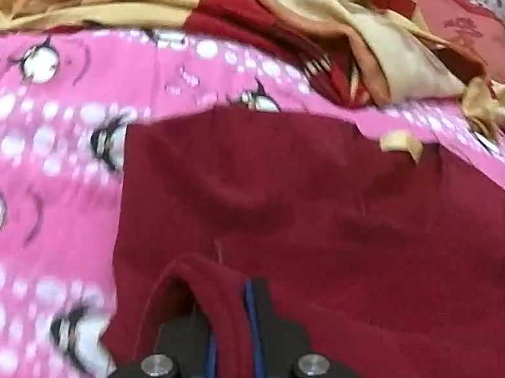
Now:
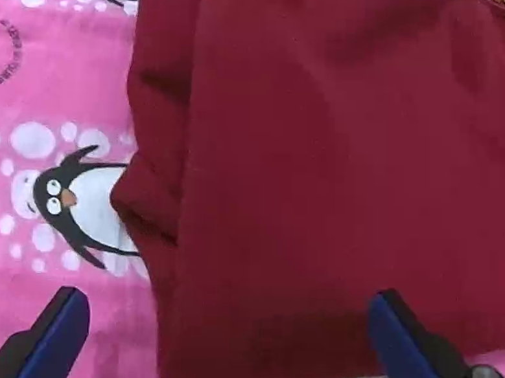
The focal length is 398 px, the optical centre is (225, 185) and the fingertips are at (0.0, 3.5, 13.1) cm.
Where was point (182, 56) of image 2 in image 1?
[157, 243]
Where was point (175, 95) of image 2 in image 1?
[146, 273]
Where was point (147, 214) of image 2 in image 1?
[122, 354]
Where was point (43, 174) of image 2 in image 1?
[56, 318]
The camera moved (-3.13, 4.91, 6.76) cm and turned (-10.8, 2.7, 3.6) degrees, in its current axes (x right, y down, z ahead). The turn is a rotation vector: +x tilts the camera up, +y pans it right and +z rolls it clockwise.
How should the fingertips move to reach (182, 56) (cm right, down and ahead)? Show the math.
In image 1: (157, 243)
Lens distortion: small
Corrected for the turn = (157, 243) rotated by (10.8, -2.7, -3.6) degrees = (140, 173)
Parallax in y = 173 - 56 = 117 px
Pixels from centre = 173 - 185 = -12 px
Depth = (focal length * move down - pixels from centre * move ahead) / parallax = (398 * 4.91 - (-12) * 6.76) / 117 = (1954.18 - (-81.12)) / 117 = 2035.3 / 117 = 17.4 cm
Right of the camera: about -2.0 cm
Down from the camera: about -5.9 cm
From the fingertips = (right, down, depth) - fingertips = (-2.0, -5.9, 17.4) - (0.0, 3.5, 13.1) = (-2.0, -9.4, 4.3) cm
Would closing now pinch that exact spot? no
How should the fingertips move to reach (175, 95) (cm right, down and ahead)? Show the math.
In image 1: (146, 273)
Lens distortion: small
Corrected for the turn = (146, 273) rotated by (10.8, -2.7, -3.6) degrees = (132, 202)
Parallax in y = 202 - 95 = 107 px
Pixels from centre = 202 - 185 = 17 px
Depth = (focal length * move down - pixels from centre * move ahead) / parallax = (398 * 4.91 - 17 * 6.76) / 107 = (1954.18 - 114.92) / 107 = 1839.26 / 107 = 17.2 cm
Right of the camera = (x - centre x) * depth / focal length = (175 - 225) * 17.2 / 398 = -2.2 cm
Down from the camera = (y - centre y) * depth / focal length = (95 - 185) * 17.2 / 398 = -3.9 cm
From the fingertips = (right, down, depth) - fingertips = (-2.2, -3.9, 17.2) - (0.0, 3.5, 13.1) = (-2.2, -7.4, 4.1) cm
Would closing now pinch that exact spot? no
